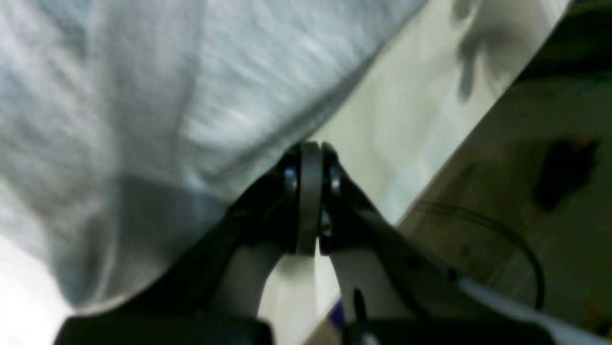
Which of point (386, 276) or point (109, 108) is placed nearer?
point (386, 276)

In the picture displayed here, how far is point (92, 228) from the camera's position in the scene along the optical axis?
0.302ft

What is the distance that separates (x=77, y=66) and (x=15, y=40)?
16mm

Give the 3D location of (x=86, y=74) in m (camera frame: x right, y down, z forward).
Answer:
(-0.073, -0.033, 0.084)

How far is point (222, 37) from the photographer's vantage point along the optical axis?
0.098m

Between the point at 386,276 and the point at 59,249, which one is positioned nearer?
the point at 386,276

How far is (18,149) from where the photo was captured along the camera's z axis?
8.0 centimetres

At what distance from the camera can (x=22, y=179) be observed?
0.268 ft

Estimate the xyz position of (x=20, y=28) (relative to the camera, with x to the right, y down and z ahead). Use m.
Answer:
(-0.087, -0.044, 0.075)

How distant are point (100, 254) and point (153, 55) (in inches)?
2.94

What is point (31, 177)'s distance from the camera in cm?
8.2

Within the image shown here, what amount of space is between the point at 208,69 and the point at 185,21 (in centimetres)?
1.7

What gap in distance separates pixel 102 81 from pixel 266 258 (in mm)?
81

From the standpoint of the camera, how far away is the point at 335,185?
0.091 metres

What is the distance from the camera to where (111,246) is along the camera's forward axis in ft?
0.313

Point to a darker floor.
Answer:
(549, 201)

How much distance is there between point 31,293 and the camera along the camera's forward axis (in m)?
0.087
